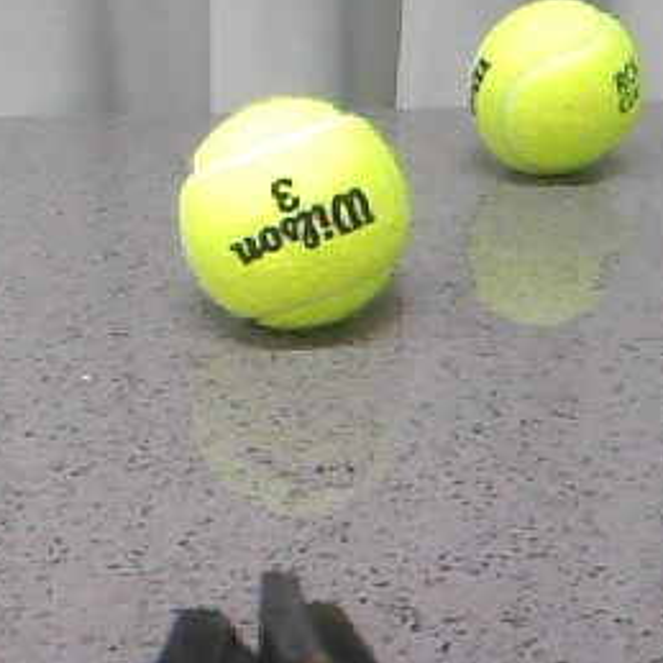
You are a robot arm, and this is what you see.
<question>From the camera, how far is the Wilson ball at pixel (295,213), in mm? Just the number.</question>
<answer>359</answer>
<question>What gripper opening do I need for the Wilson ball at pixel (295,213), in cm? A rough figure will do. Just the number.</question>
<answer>7</answer>
